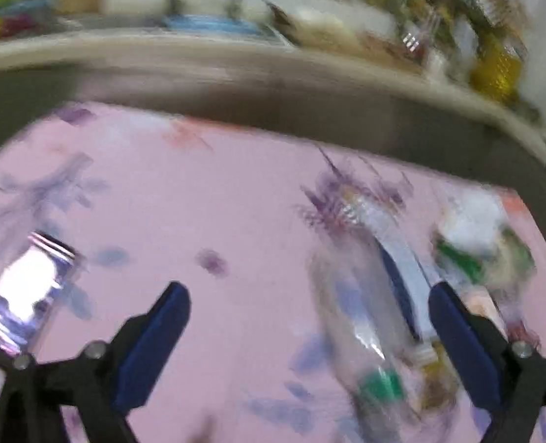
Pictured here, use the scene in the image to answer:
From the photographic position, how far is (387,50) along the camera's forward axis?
0.942 metres

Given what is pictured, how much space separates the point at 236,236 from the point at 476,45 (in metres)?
1.211

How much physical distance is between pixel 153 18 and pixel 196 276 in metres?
0.772

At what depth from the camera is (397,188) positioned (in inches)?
18.47

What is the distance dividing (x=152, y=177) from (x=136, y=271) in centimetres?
15.5

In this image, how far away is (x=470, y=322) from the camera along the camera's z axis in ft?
0.254

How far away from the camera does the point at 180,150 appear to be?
0.449m

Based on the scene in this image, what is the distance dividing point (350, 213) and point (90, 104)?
22.12 inches

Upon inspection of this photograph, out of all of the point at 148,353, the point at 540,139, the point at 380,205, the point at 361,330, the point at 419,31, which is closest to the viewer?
the point at 148,353

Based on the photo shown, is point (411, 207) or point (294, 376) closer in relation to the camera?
point (294, 376)

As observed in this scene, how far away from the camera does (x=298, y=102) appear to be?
639 mm

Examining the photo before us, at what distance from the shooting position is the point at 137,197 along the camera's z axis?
35.9 centimetres

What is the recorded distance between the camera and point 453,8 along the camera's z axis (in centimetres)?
80.0

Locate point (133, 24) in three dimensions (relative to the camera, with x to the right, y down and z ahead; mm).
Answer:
(-367, -480, 583)

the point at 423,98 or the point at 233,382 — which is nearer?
the point at 233,382

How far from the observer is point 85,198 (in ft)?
1.111

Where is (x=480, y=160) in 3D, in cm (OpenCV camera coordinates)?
(70.5, -20.4, 84.8)

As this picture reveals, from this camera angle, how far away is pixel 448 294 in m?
0.093

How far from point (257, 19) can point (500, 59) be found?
909 mm

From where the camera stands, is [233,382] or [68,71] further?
[68,71]

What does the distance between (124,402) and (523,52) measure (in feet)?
4.295

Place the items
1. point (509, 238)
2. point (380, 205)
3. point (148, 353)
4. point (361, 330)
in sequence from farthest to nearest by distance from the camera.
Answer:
1. point (380, 205)
2. point (509, 238)
3. point (361, 330)
4. point (148, 353)

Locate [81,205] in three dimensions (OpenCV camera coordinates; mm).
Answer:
(-243, -17, 329)
